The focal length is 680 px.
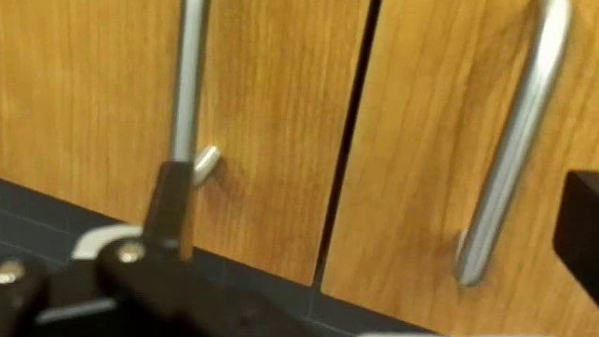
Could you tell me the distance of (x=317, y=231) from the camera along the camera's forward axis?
275 millimetres

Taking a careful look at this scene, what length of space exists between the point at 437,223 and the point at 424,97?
5.1 centimetres

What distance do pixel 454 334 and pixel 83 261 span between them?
0.649ft

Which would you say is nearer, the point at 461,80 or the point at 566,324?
the point at 461,80

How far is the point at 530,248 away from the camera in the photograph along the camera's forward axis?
9.76 inches

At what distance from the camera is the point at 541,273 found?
25.2 cm

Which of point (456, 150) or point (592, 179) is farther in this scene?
point (456, 150)

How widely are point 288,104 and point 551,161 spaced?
0.09m

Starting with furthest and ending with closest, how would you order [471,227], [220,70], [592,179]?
1. [220,70]
2. [471,227]
3. [592,179]

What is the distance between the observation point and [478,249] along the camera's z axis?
0.702 ft

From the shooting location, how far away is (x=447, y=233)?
0.26 m

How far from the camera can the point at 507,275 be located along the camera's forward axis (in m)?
0.26

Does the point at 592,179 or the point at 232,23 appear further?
the point at 232,23

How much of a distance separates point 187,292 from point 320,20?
0.14 meters

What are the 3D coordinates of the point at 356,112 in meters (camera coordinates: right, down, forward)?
(0.020, -0.021, 0.249)

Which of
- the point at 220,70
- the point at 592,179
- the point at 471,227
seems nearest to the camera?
the point at 592,179

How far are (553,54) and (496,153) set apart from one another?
0.03 m

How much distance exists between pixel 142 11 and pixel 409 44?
3.94 inches

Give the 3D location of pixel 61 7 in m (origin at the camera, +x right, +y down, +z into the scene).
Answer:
(-0.094, -0.064, 0.261)

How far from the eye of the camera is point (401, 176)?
9.80 inches

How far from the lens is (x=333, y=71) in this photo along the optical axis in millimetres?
237

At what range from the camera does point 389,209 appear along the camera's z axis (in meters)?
0.26

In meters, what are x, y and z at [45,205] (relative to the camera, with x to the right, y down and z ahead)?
(-0.280, 0.040, 0.740)
